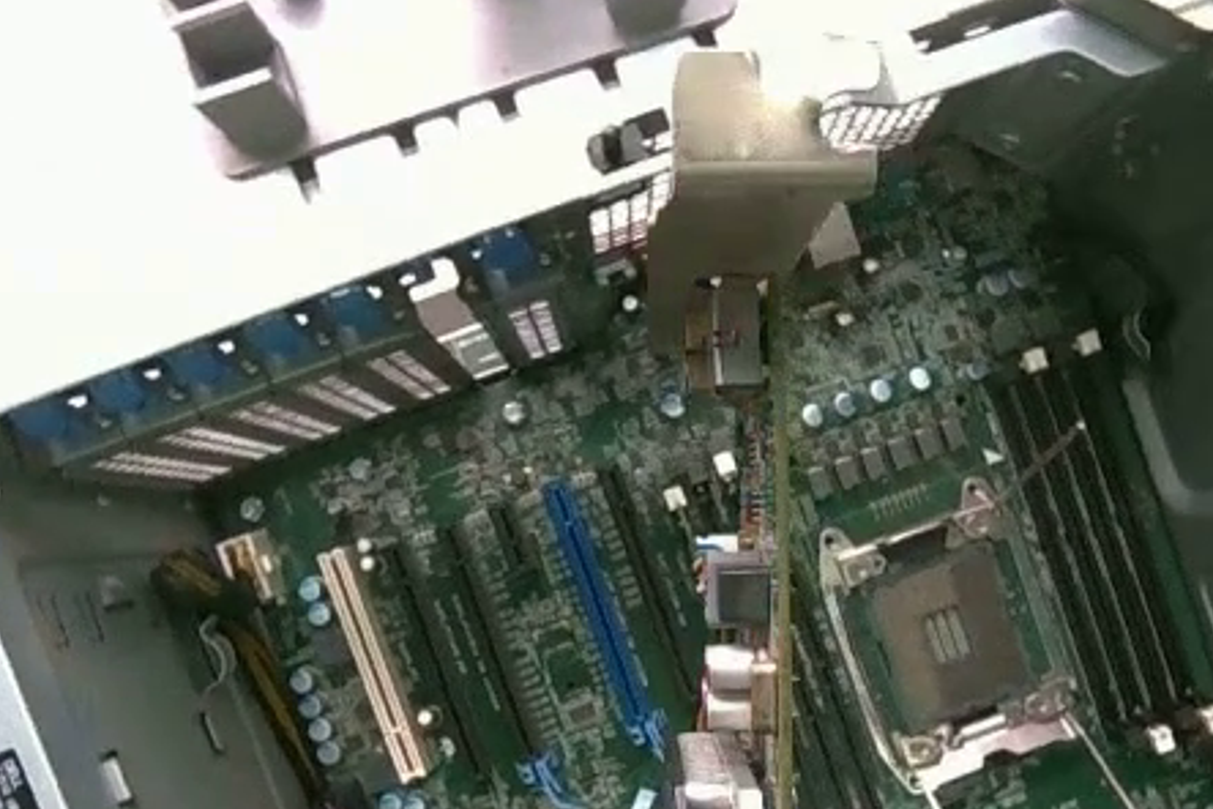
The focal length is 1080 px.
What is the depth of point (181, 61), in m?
0.360
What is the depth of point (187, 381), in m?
0.269
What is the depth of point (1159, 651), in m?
0.395
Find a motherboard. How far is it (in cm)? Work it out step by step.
Position in the image: (495, 567)
Edge pixels: (371, 803), (1160, 510)
Apparent size = √((1160 − 371)² + (803 − 510)²) = 842 px
Real size ≈ 30.7 cm
Distance from the camera = focal length × real size / apparent size = 1080 × 30.7 / 842 = 39.4 cm
